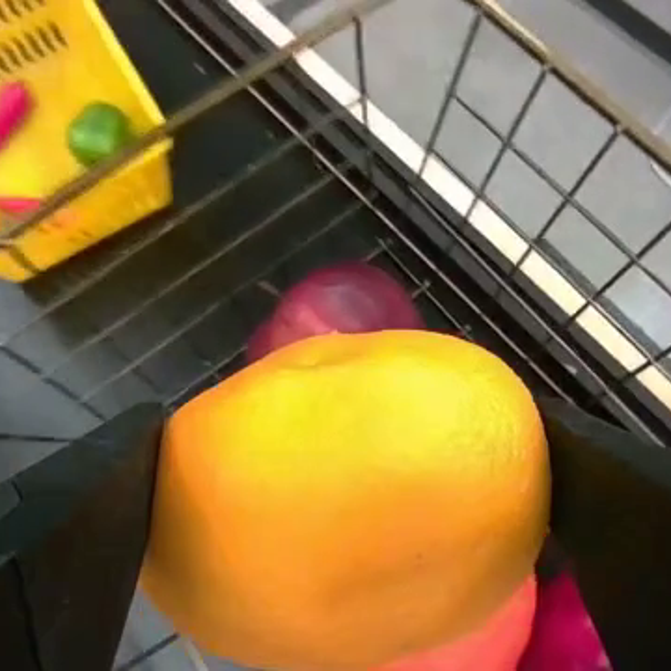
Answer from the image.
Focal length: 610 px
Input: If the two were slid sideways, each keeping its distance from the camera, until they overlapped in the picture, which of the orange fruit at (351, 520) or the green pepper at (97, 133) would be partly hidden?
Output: the green pepper
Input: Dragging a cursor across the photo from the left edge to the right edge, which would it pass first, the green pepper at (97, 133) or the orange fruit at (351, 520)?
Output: the green pepper
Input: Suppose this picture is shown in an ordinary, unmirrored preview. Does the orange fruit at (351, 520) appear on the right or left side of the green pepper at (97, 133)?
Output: right
